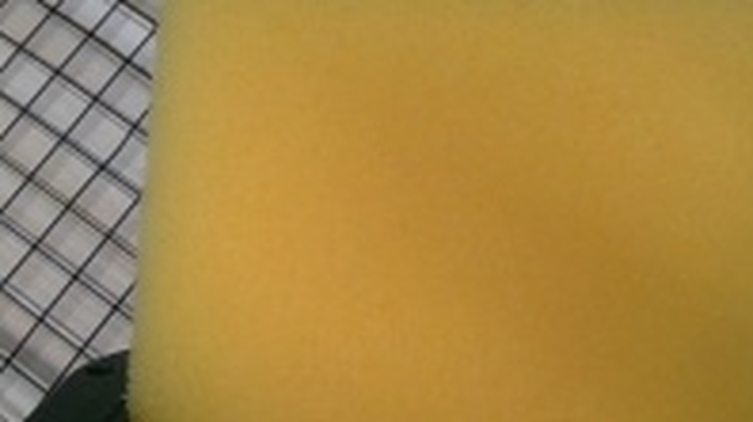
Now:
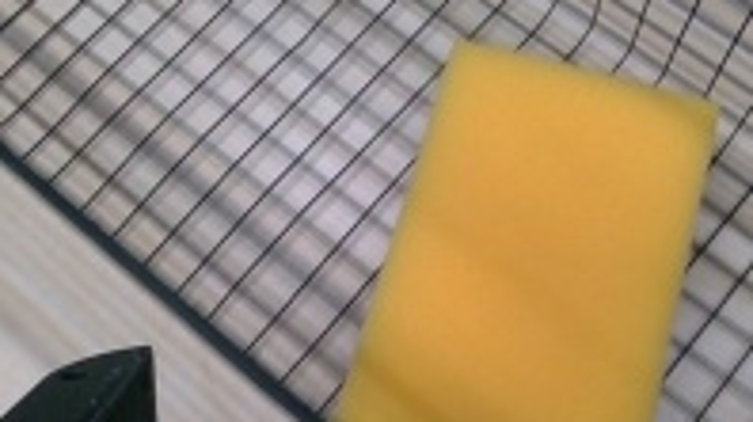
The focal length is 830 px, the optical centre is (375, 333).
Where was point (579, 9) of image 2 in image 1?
hidden
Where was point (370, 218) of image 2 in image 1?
hidden
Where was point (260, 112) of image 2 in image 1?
[83, 244]
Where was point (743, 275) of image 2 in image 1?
hidden
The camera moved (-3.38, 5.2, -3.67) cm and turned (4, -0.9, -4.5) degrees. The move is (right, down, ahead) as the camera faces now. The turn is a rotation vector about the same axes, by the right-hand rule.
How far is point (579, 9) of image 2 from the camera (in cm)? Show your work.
Match in image 1: hidden, so can't triangulate
Depth ≈ 24.9 cm
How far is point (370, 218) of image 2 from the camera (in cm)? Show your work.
Match in image 1: hidden, so can't triangulate
Depth ≈ 23.3 cm
